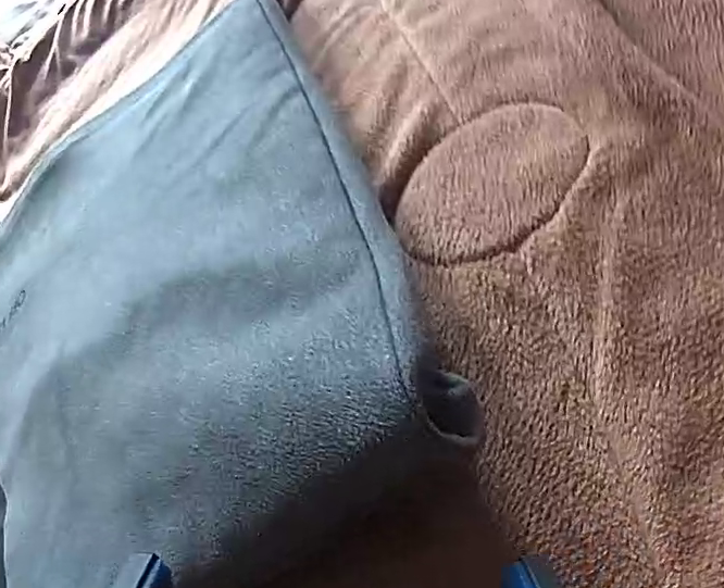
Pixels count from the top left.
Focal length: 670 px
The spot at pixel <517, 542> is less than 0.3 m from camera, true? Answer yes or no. yes
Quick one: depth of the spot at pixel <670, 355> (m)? about 0.145 m
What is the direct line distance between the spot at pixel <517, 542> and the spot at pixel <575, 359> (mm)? about 45 mm
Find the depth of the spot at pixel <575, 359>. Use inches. about 6.3 in
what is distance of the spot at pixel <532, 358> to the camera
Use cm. about 16.6 cm
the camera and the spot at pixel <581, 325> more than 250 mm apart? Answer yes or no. no
